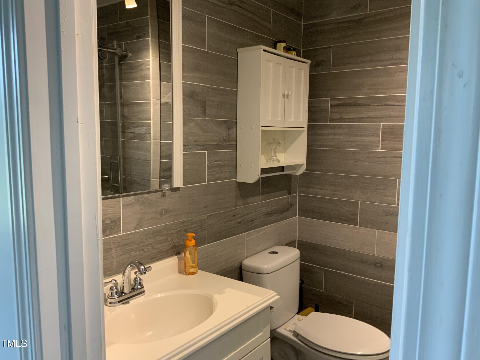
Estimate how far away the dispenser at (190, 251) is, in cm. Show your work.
Endpoints: (189, 232), (190, 274)
Real span: about 18.5 cm
Span in the image = sqrt((190 - 189)^2 + (274 - 232)^2) = 42 px
Focal length: about 400 px
Depth = focal length * real span / span in the image = 400 * 18.5 / 42 = 176.2 cm
